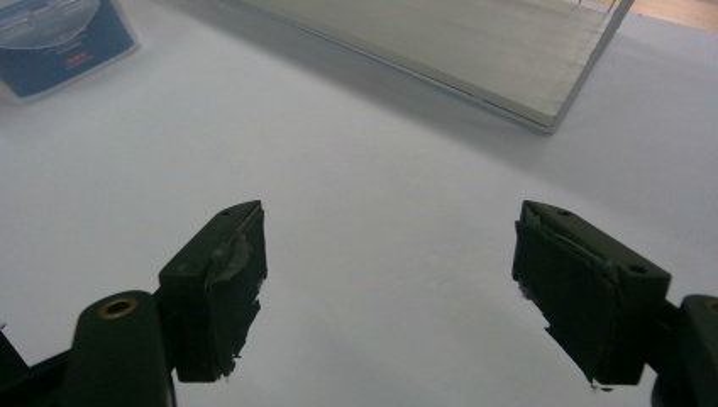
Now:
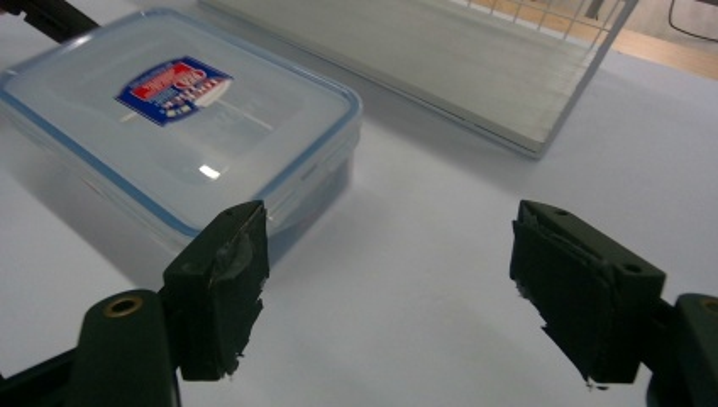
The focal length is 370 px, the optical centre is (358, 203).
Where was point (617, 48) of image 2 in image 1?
[637, 10]
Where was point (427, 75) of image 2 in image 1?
[432, 49]
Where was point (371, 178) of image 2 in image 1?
[374, 160]
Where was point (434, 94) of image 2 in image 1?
[439, 69]
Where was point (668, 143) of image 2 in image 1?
[692, 111]
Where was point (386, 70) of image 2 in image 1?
[389, 46]
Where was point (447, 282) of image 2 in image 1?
[454, 265]
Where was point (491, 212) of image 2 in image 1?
[500, 192]
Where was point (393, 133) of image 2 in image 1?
[397, 112]
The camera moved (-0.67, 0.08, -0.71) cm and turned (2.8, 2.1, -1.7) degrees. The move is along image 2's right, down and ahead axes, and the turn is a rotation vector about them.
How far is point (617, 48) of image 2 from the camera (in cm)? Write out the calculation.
In image 1: (637, 10)
Lens distortion: small
With the camera's turn undone = (637, 10) rotated by (-2.8, -2.1, 1.7) degrees = (615, 45)
Disparity in y = 45 - 48 = -3 px, too small to triangulate
Estimated depth ≈ 37.9 cm
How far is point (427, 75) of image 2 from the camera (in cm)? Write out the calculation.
In image 1: (432, 49)
Lens distortion: small
With the camera's turn undone = (432, 49) rotated by (-2.8, -2.1, 1.7) degrees = (421, 73)
Disparity in x = 421 - 427 = -6 px, too small to triangulate
Estimated depth ≈ 31.3 cm
